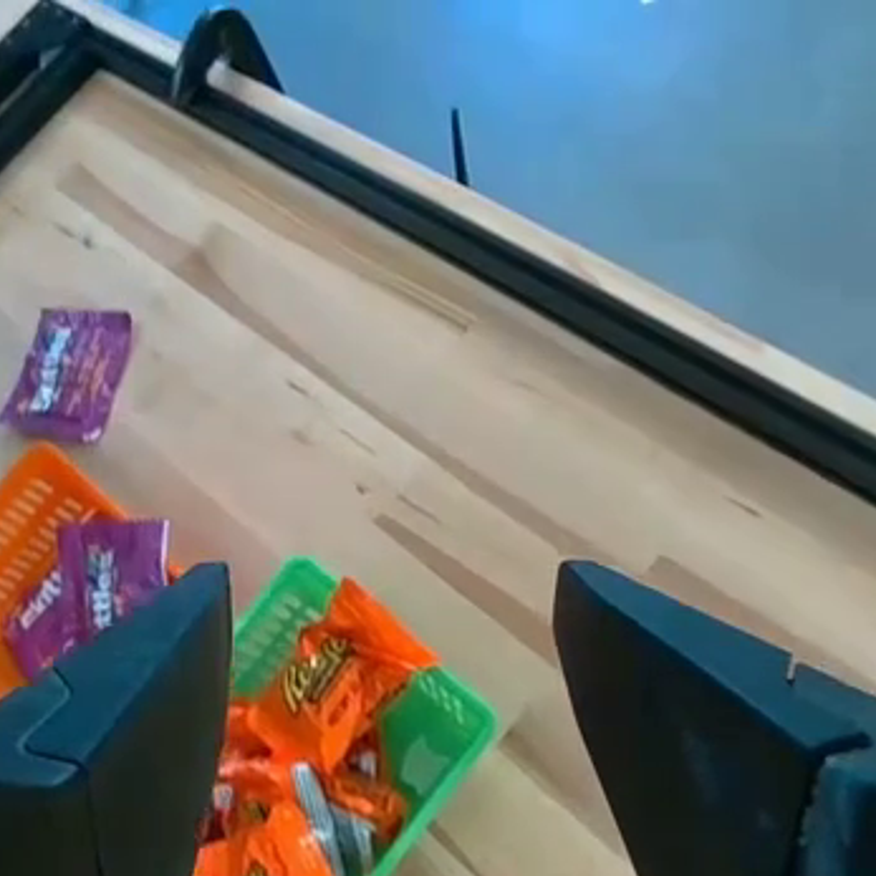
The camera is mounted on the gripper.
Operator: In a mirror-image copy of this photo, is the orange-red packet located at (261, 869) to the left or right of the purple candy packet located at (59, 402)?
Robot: left
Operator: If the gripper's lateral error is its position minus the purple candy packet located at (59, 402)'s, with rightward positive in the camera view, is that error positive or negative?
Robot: positive
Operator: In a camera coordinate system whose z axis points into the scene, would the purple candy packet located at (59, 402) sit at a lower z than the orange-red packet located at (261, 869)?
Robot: no
